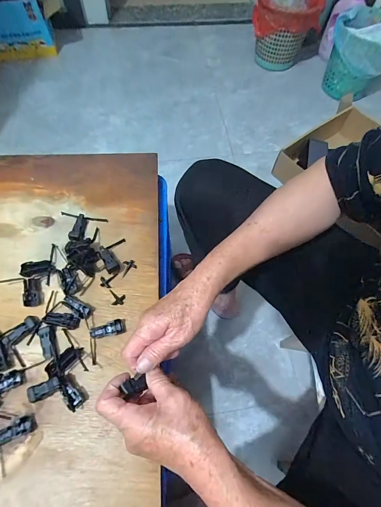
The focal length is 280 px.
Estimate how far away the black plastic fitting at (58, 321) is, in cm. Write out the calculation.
Edge pixels: (44, 316), (79, 324)
Actual span ≈ 5.5 cm
Span in the image = √((79 - 44)² + (324 - 316)²) = 36 px
Distance from the camera = focal length × actual span / span in the image = 280 × 5.5 / 36 = 42.8 cm
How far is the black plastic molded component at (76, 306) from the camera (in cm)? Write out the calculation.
Edge pixels: (65, 296), (90, 316)
Actual span ≈ 5.0 cm
Span in the image = √((90 - 65)² + (316 - 296)²) = 32 px
Distance from the camera = focal length × actual span / span in the image = 280 × 5.0 / 32 = 43.8 cm
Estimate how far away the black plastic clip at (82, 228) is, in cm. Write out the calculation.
Edge pixels: (61, 215), (107, 219)
Actual span ≈ 8.0 cm
Span in the image = √((107 - 61)² + (219 - 215)²) = 46 px
Distance from the camera = focal length × actual span / span in the image = 280 × 8.0 / 46 = 48.7 cm
